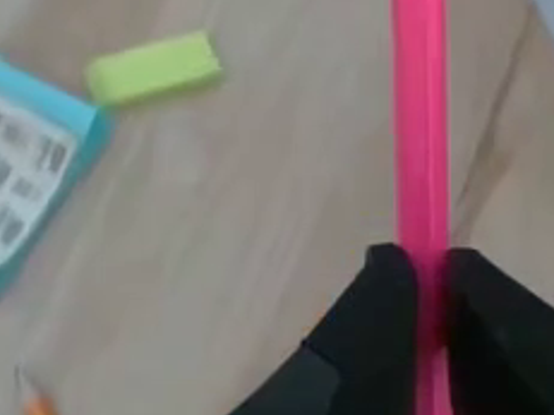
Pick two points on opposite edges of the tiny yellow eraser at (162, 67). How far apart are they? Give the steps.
Actual span ≈ 5.0 cm
Opposite edges: (87, 87), (217, 53)
Span in pixels = √((217 − 87)² + (87 − 53)²) = 134 px
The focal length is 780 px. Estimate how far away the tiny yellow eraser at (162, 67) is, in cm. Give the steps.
Depth = focal length × actual span / span in pixels = 780 × 5.0 / 134 = 29.1 cm
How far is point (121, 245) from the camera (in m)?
0.276
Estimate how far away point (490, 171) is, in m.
0.307
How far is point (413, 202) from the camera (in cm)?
10.4
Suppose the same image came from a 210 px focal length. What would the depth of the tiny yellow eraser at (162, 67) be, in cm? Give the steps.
Depth = focal length × actual span / span in pixels = 210 × 5.0 / 134 = 7.8 cm
